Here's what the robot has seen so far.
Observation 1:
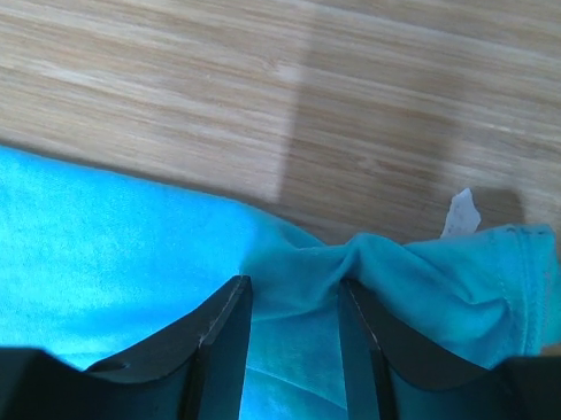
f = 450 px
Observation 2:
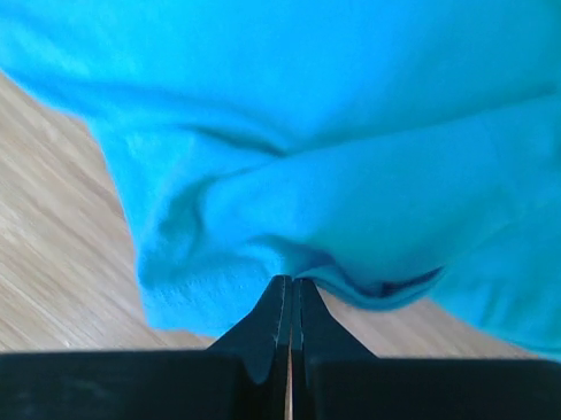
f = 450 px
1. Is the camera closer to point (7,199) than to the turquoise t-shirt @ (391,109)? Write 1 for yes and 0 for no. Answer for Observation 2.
0
